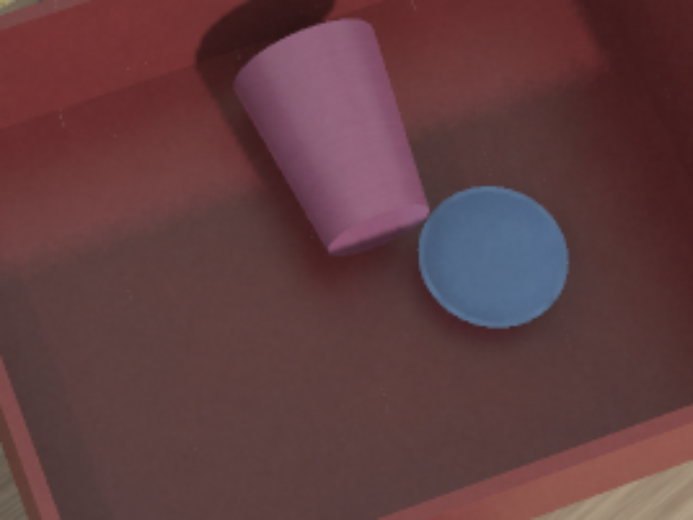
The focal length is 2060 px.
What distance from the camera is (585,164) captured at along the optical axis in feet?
3.697

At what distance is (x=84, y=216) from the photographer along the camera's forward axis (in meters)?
1.083

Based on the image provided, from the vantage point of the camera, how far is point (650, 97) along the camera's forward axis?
3.751 feet

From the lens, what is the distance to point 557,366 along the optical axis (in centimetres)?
108.7

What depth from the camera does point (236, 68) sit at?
1122 millimetres

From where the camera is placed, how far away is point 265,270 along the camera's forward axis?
1085 millimetres

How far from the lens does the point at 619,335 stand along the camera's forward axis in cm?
109.6

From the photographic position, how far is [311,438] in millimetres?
1058

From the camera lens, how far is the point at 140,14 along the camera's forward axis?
1035mm
